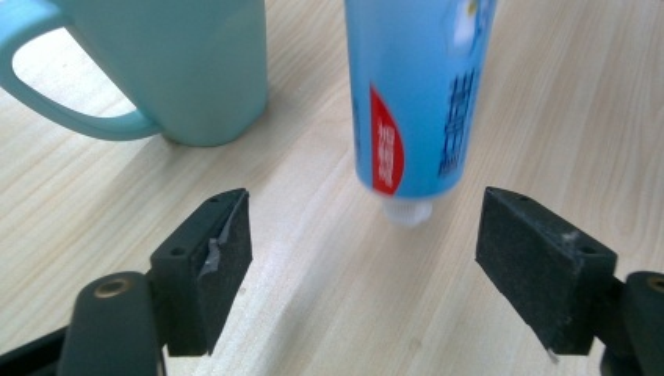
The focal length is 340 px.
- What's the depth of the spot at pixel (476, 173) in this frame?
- ~201mm
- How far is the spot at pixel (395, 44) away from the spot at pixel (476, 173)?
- ~126mm
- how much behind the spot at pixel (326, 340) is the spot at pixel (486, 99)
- ~71mm
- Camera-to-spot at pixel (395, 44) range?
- ~99mm
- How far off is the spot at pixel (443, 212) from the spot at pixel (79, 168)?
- ~206mm
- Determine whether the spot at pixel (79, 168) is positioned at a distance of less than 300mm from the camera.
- Yes
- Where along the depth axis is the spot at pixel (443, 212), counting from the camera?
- ~189mm
